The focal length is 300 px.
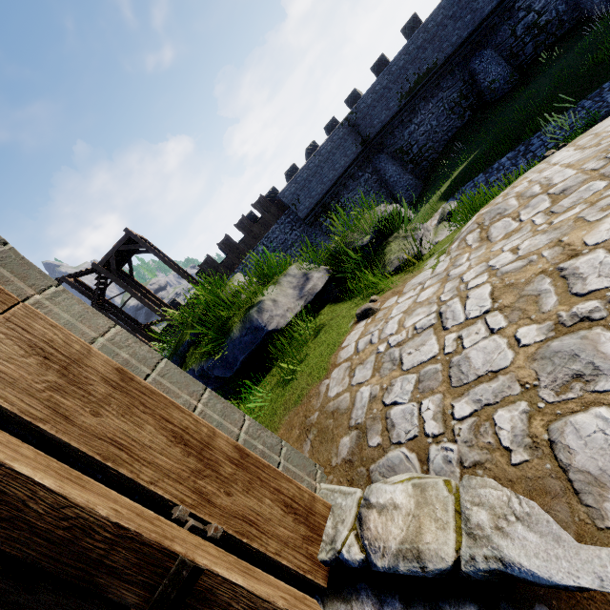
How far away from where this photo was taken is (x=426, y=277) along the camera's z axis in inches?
151

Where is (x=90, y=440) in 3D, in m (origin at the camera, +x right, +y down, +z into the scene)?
(-0.99, 0.63, 1.41)

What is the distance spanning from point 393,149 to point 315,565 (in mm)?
27469

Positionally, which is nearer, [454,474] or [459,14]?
[454,474]

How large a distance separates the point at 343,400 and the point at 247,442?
1.07 metres

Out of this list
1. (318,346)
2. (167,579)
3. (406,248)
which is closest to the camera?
(167,579)

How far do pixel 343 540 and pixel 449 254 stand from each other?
3.39 m

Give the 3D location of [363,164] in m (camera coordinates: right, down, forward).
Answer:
(4.76, -11.42, 24.77)

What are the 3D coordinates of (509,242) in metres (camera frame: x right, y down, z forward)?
(1.94, -0.59, 2.90)

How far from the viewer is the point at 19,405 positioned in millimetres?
1314

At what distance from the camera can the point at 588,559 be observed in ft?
3.56

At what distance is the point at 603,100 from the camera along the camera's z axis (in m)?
10.1

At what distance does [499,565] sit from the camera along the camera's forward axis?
1240mm

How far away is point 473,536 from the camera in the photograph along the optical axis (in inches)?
54.1

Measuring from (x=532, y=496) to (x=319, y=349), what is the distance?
2984 millimetres

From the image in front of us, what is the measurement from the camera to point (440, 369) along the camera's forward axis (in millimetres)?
2168

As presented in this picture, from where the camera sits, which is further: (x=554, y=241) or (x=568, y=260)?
(x=554, y=241)

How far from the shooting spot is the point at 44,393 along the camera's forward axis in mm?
1387

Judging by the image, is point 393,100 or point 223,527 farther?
point 393,100

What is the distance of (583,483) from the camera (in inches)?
48.1

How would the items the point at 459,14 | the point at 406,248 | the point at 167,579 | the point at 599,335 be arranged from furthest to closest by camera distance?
the point at 459,14, the point at 406,248, the point at 599,335, the point at 167,579

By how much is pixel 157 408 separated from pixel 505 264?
2.70 m

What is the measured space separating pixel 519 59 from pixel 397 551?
28.0 meters
